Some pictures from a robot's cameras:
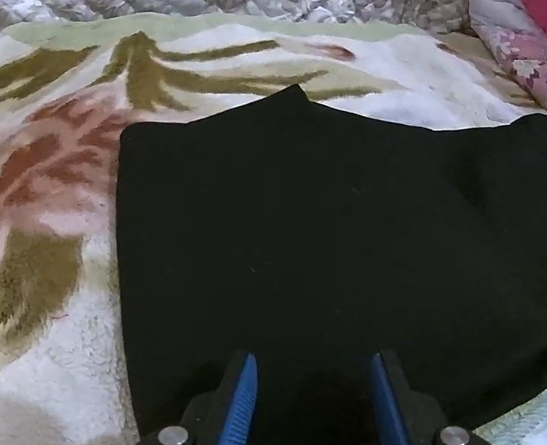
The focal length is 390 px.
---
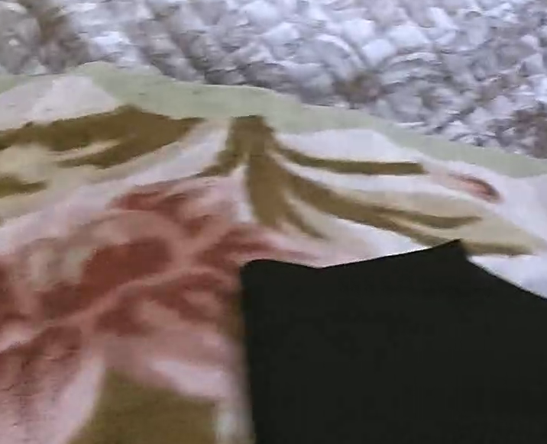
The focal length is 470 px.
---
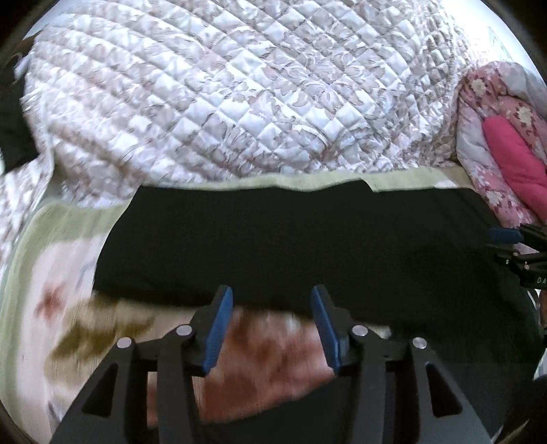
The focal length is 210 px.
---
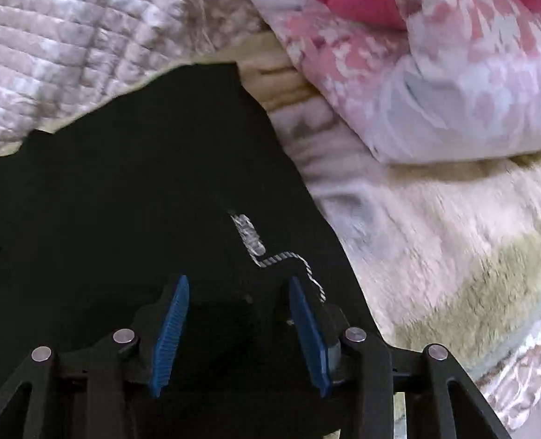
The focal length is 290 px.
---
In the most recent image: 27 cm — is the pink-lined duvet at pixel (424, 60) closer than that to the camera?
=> Yes.
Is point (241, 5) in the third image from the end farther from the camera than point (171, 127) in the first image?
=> Yes.
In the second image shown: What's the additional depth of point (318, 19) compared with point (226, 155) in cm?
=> 10.6
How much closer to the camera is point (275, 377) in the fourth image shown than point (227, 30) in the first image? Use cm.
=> 24.6
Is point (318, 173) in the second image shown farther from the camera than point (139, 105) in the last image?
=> Yes.
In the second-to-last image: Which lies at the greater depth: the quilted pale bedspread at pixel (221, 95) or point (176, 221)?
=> quilted pale bedspread at pixel (221, 95)
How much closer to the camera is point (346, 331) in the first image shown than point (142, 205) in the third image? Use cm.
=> 6.5
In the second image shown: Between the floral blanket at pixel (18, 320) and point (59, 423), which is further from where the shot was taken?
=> floral blanket at pixel (18, 320)
